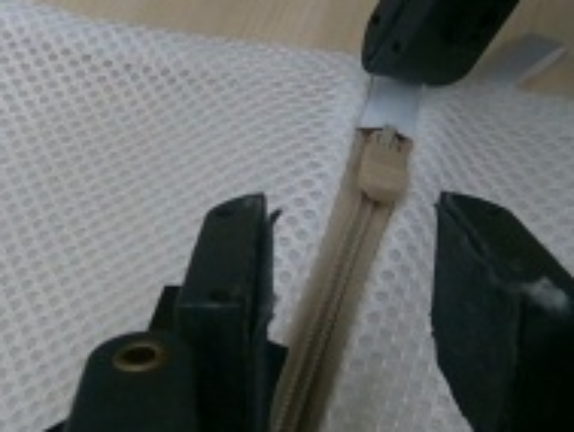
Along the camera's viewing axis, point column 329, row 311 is 15.3 cm out.
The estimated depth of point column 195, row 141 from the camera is 18.0 cm.
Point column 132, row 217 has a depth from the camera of 16.8 cm.
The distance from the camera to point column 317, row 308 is 15.3 cm.
